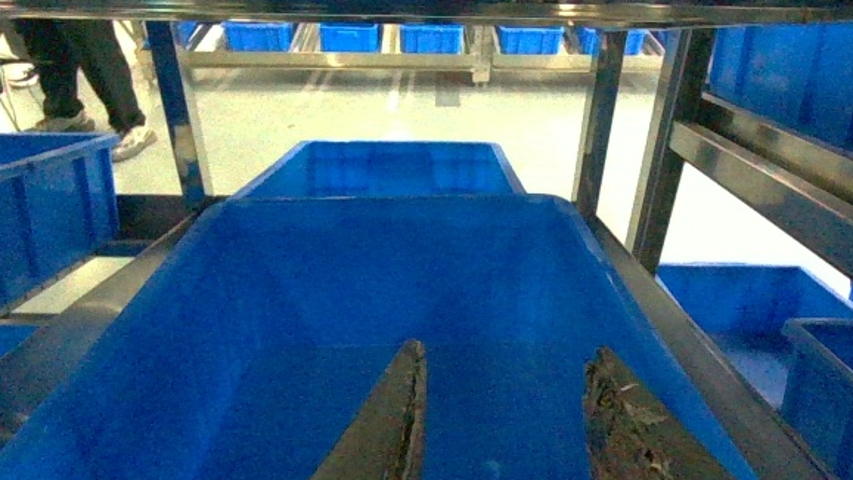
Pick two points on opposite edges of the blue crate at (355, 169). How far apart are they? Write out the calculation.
Real size ≈ 33.2 cm
Edges: (266, 169), (512, 169)
Size in pixels = 512 - 266 = 246 px
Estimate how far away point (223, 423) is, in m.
0.49
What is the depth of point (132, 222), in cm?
103.6
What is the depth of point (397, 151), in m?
1.00
